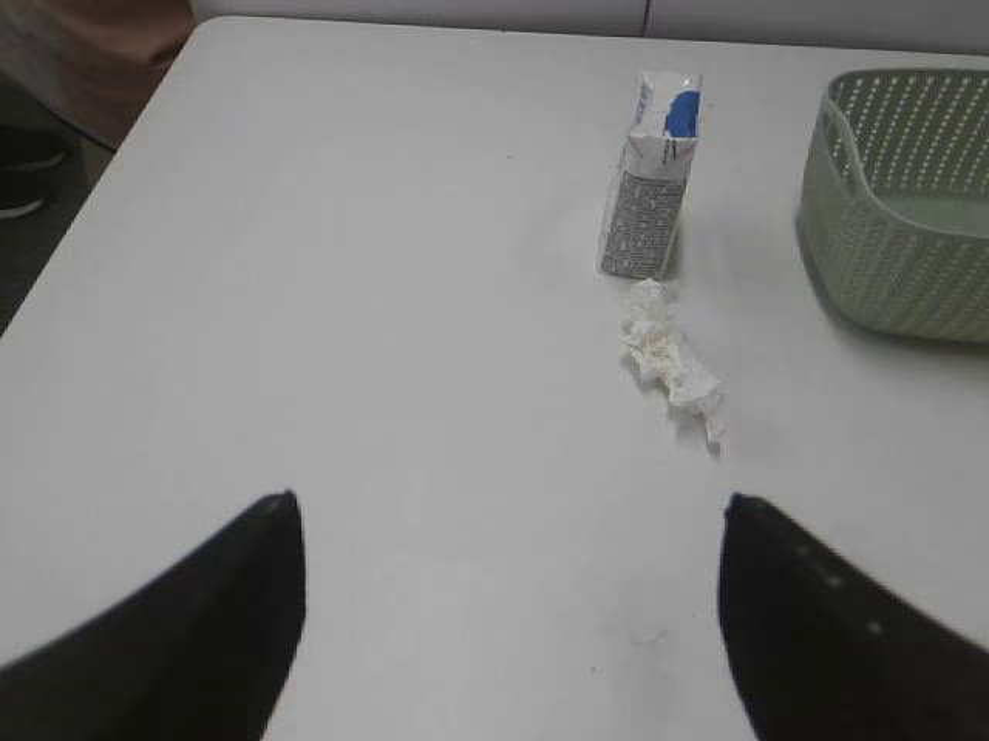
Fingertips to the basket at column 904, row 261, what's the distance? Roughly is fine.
Distance is 0.35 m.
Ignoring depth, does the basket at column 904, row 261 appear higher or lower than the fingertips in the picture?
In the picture, the basket at column 904, row 261 appears higher than the fingertips.
